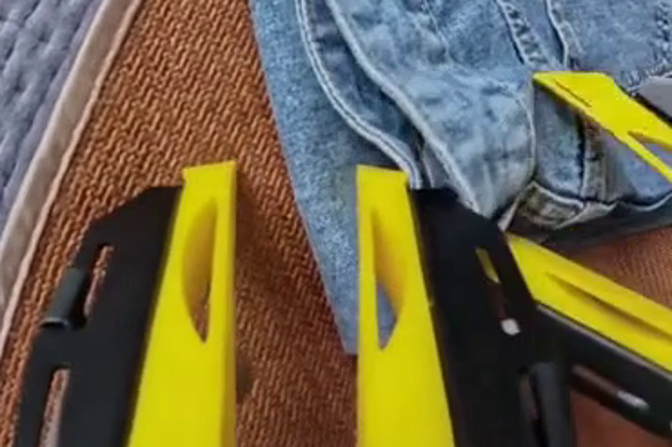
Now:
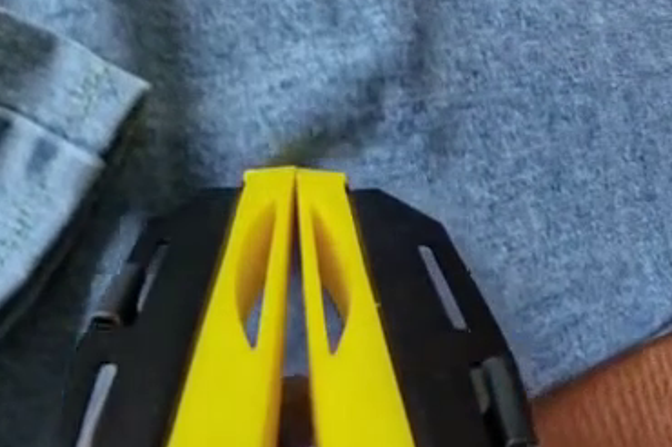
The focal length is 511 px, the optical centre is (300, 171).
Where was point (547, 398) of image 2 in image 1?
hidden
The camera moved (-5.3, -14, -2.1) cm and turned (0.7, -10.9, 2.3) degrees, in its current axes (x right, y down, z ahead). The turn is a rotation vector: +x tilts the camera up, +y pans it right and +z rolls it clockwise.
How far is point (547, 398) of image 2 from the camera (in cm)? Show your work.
Match in image 1: hidden, so can't triangulate
Depth ≈ 40.6 cm
